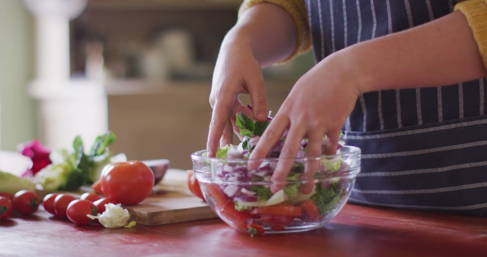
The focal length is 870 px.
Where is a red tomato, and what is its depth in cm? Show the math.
Position in the image: (127, 182)
Edge pixels: (101, 182), (153, 181)
Apparent size = sqrt((153 - 101)^2 + (182 - 181)^2) = 52 px
Actual size ≈ 7.9 cm
Distance from the camera = focal length * actual size / apparent size = 870 * 7.9 / 52 = 132.2 cm
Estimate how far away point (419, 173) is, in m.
1.27
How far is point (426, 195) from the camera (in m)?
1.27
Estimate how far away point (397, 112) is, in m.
1.28
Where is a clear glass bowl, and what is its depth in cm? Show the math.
Position in the image: (285, 204)
Edge pixels: (203, 193), (352, 187)
Apparent size = sqrt((352 - 203)^2 + (193 - 187)^2) = 149 px
Actual size ≈ 19.0 cm
Distance from the camera = focal length * actual size / apparent size = 870 * 19.0 / 149 = 110.9 cm
